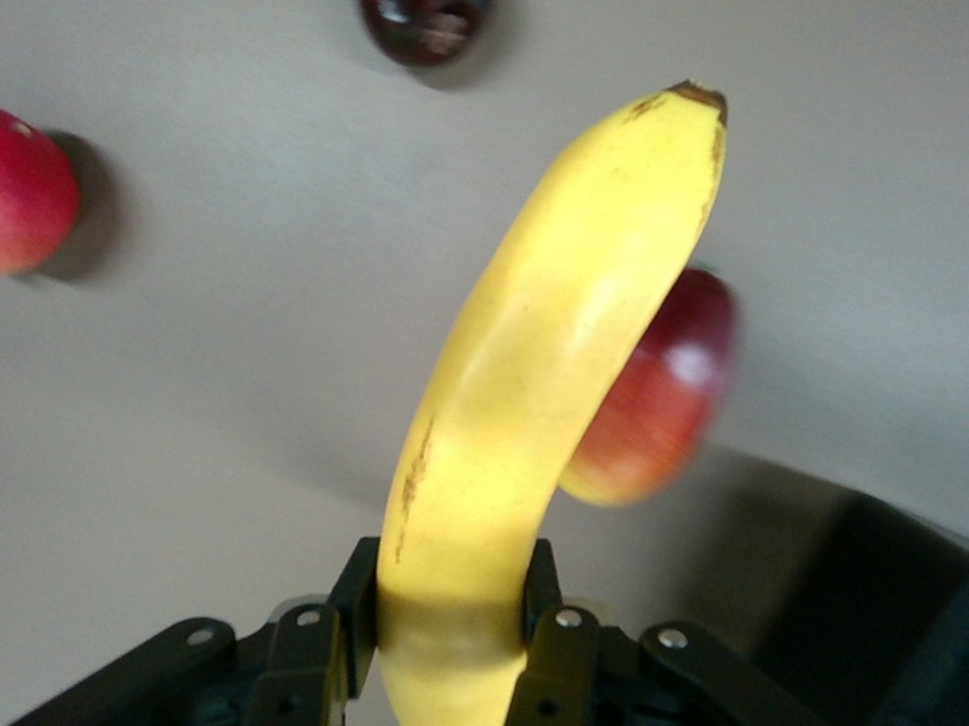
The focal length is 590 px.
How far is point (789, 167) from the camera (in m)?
0.280
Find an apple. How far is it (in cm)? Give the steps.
Pixel: (657, 409)
Opposite edges: (603, 504), (728, 288)
Size in pixels = √((728 − 603)² + (504 − 288)²) = 250 px
Real size ≈ 11.4 cm
Distance from the camera = focal length × real size ÷ size in pixels = 590 × 11.4 ÷ 250 = 26.9 cm
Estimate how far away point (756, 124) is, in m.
0.277
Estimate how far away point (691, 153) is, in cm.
11.6
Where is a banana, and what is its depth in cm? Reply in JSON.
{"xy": [591, 257], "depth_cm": 11.6}
